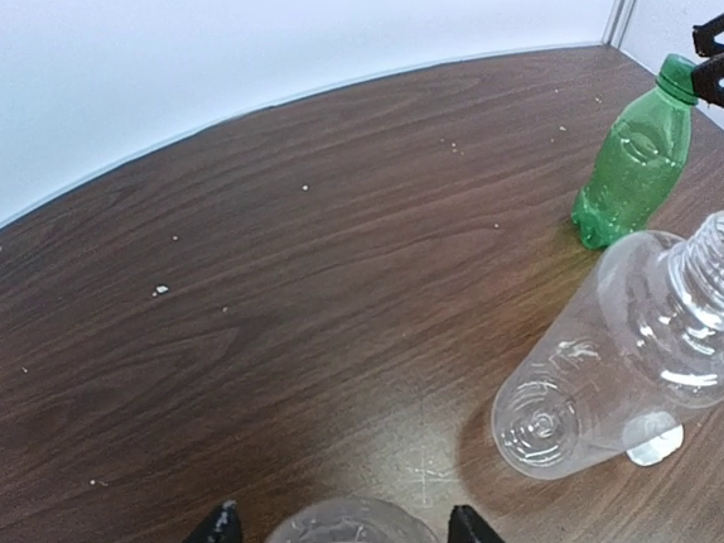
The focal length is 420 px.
To hold on to the green cap at column 675, row 82 for as long as possible while panning, which way should the camera go, right or left? right
Of two statements, 'the green cap at column 675, row 82 is left of the centre' and 'the green cap at column 675, row 82 is right of the centre', which is true, the first or the second? the second
If the bottle at column 633, row 360 gets towed away from the middle of the image, which side goes first, right or left? right
Would telling the robot to swing its gripper rightward in the camera frame send it toward it or away from it, with respect to the bottle at column 633, row 360? toward it
